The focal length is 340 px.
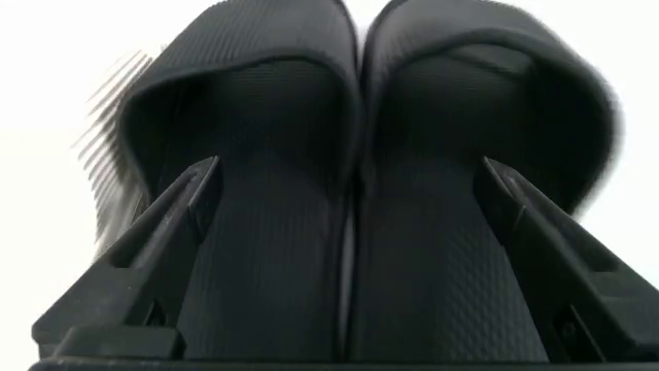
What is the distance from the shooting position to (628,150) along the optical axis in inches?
8.39

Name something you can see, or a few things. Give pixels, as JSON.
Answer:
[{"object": "black slippers", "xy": [269, 237]}]
